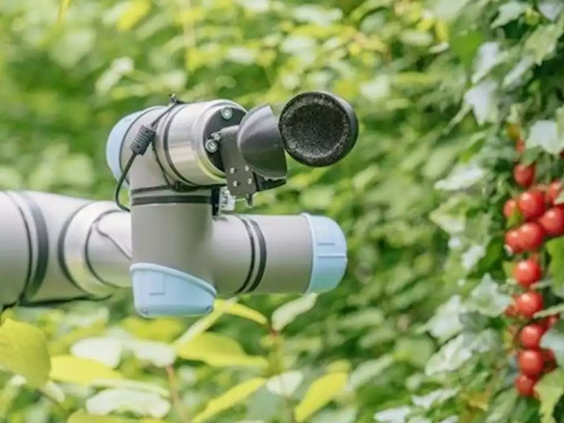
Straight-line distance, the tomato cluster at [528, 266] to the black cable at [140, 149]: 0.46 meters.
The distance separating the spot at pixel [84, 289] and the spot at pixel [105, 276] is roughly 0.04 meters.
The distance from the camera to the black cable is 1.38 meters.
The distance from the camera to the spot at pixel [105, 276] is 1.46 meters.
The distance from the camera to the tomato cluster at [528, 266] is 1.65 meters.
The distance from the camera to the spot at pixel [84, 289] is 1.49 meters.
